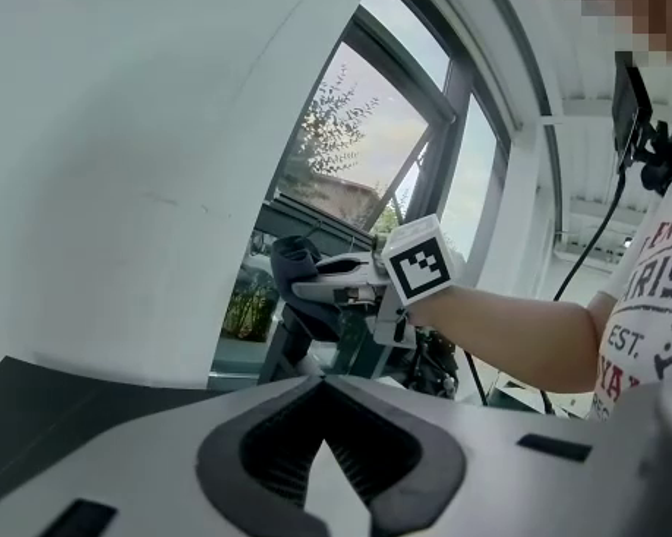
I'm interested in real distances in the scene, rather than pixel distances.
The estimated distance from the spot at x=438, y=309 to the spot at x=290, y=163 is 60.5 cm.
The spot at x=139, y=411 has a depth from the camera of 19.5 cm.
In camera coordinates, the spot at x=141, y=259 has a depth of 23.1 cm.
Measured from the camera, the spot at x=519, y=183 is 139.3 cm away.
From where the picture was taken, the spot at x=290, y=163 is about 64.4 cm away.
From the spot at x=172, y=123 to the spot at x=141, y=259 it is 18.5 cm.
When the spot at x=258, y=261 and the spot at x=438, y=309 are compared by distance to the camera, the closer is the spot at x=438, y=309.
